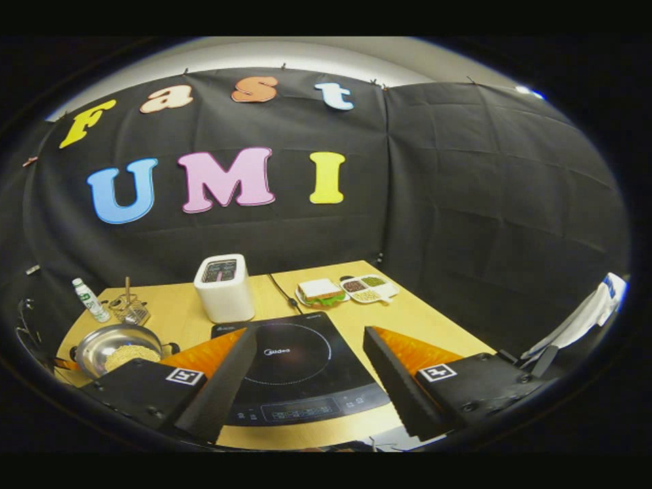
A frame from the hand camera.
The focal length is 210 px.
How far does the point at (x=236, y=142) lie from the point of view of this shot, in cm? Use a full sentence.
From the lens, the point at (x=236, y=142) is about 59.2 cm away.
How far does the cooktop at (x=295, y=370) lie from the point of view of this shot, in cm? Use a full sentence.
From the lens, the cooktop at (x=295, y=370) is about 27.8 cm away.
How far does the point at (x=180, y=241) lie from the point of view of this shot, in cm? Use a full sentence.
From the lens, the point at (x=180, y=241) is about 63.2 cm away.
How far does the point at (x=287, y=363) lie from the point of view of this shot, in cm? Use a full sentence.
From the lens, the point at (x=287, y=363) is about 29.3 cm away.
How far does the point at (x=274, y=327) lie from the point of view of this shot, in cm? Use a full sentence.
From the lens, the point at (x=274, y=327) is about 39.3 cm away.
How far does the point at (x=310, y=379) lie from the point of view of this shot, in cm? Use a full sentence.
From the lens, the point at (x=310, y=379) is about 25.9 cm away.
